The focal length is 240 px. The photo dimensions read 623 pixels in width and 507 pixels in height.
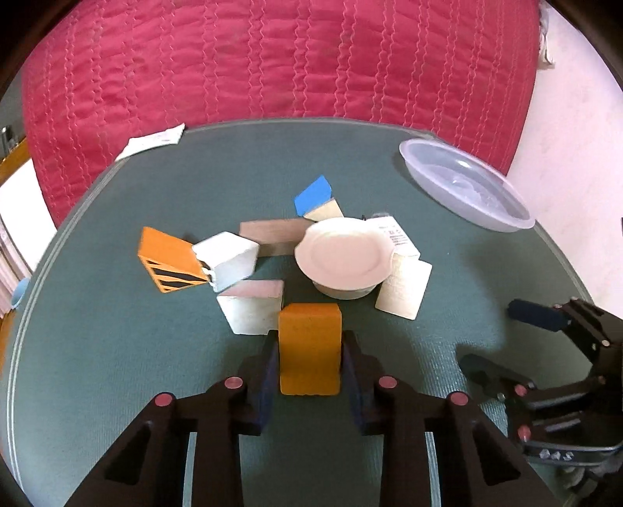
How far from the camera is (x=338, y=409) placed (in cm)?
10.6

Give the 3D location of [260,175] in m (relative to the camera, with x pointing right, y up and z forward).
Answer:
(-0.061, 0.110, 0.255)

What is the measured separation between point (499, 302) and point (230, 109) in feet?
1.895

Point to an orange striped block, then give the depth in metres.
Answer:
[171,259], 0.131 metres

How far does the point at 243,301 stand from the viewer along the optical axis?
0.381 feet

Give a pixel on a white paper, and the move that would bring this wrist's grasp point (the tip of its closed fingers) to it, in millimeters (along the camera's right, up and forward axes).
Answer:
[152,140], offset (-328, 303, 224)

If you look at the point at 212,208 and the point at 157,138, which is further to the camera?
the point at 157,138

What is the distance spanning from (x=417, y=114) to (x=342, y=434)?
0.703m

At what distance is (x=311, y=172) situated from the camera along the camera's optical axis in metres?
0.267

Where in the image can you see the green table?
(117, 371)

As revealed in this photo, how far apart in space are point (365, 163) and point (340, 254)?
0.717 ft

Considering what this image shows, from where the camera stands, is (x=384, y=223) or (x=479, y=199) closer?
(x=384, y=223)

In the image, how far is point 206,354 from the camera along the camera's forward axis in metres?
0.119

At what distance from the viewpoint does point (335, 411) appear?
106mm

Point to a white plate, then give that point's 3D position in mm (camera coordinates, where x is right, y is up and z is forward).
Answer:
[343,253], at (18, 12, 147)

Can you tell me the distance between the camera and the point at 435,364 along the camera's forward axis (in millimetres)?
123

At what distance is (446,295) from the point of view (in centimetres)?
15.9

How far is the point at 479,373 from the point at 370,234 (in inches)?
4.56

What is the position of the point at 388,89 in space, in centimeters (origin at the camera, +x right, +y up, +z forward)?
(18.7, 45.4, 44.8)

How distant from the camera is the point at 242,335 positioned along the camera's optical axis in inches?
5.08

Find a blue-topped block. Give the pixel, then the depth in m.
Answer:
(314, 194), 0.206 m

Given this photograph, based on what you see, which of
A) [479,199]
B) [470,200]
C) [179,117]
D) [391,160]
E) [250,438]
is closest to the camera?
[250,438]

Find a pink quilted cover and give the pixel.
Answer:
(272, 58)
